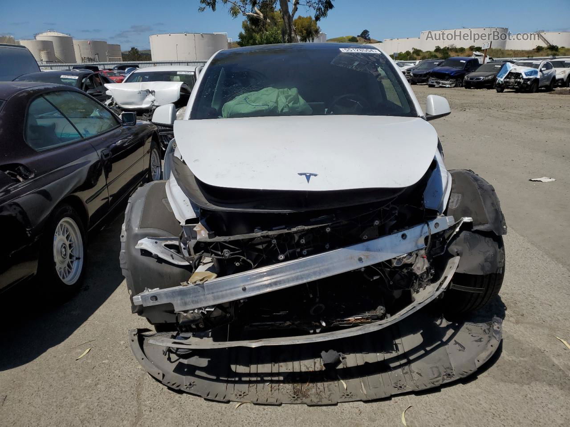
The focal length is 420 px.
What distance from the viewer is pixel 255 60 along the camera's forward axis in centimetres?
377

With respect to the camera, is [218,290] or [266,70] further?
[266,70]

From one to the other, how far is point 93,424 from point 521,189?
19.7 feet

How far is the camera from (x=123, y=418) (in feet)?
7.59

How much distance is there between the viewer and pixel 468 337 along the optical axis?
2.58 m

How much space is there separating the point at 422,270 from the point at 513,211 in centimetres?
365

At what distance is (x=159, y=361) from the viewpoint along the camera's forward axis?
8.33 feet

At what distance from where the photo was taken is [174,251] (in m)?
2.38

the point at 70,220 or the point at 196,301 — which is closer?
the point at 196,301

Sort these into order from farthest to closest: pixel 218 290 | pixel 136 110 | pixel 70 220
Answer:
pixel 136 110, pixel 70 220, pixel 218 290

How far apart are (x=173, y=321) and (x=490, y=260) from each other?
186 centimetres

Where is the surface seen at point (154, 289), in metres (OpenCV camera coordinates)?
(-0.72, 0.42, 2.30)

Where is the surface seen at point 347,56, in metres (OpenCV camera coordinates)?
(0.56, -1.41, 3.76)

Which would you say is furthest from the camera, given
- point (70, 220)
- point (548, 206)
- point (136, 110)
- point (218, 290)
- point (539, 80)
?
point (539, 80)

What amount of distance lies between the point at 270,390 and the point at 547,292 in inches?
97.8

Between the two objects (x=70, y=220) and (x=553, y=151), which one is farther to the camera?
(x=553, y=151)

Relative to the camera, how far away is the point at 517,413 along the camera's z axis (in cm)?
225

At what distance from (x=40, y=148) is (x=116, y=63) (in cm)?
3241

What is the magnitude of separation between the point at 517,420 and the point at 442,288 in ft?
2.57

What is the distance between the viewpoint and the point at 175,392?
2.48m

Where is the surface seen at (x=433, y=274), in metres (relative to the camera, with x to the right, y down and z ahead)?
(0.85, 0.35, 2.39)

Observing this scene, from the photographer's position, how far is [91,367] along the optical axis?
2.71 m

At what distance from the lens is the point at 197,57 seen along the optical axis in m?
65.3
